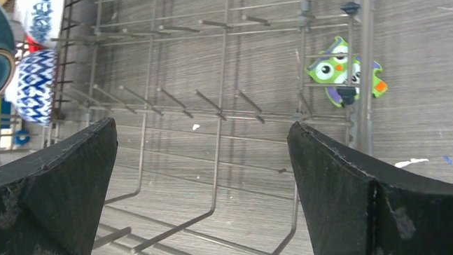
Question: How wide is the chevron bowl at pixel [37, 67] from the gripper's point of view?
(A) 4.2 centimetres
(B) 7.4 centimetres
(C) 13.0 centimetres
Answer: A

Question: How long is the chevron bowl at pixel [37, 67], as best you can tell?
(A) 4.6 centimetres
(B) 2.2 centimetres
(C) 9.7 centimetres
Answer: C

Question: What is the Euclidean distance between the chevron bowl at pixel [37, 67] and the owl toy at pixel [328, 69]?
(A) 35.5 centimetres
(B) 19.2 centimetres
(C) 65.8 centimetres
(D) 10.4 centimetres
Answer: A

Question: What's the z-distance of the owl toy at pixel [328, 69] from the camera?
(A) 43.3 centimetres
(B) 30.3 centimetres
Answer: B

